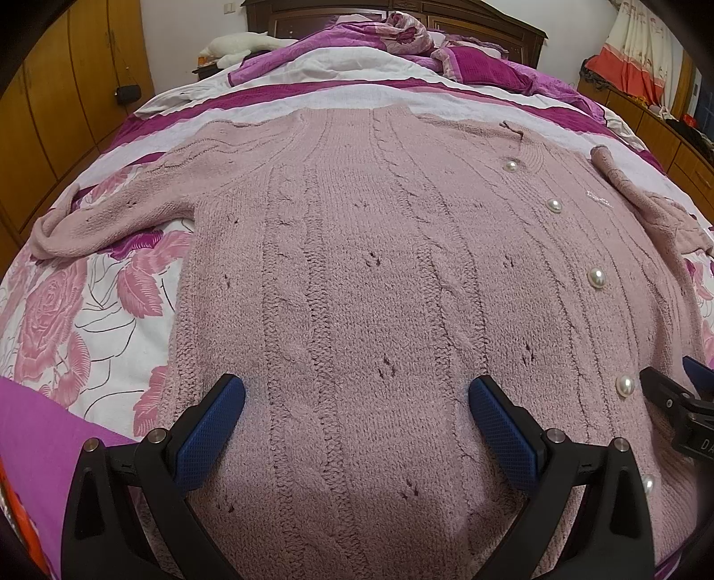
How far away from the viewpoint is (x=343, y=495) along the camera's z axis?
0.238 ft

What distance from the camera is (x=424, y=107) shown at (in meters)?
0.302

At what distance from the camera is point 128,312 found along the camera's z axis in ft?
0.345

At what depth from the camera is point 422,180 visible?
16.7 centimetres

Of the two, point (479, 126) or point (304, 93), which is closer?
point (479, 126)

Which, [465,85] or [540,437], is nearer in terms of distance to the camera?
[540,437]

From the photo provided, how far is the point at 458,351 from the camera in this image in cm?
10.1

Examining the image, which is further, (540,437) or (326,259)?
(326,259)

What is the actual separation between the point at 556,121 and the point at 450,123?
14.76 inches

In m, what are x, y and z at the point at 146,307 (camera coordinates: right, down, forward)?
(-0.105, 0.004, 0.107)

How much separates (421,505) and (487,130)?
347mm

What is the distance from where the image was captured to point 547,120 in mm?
336

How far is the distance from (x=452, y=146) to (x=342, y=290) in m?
0.196

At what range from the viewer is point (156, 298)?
0.111 metres

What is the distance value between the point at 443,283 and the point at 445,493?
0.086m

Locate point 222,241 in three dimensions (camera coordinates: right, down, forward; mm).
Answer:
(-73, -31, 133)

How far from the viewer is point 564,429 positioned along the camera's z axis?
7.8 centimetres
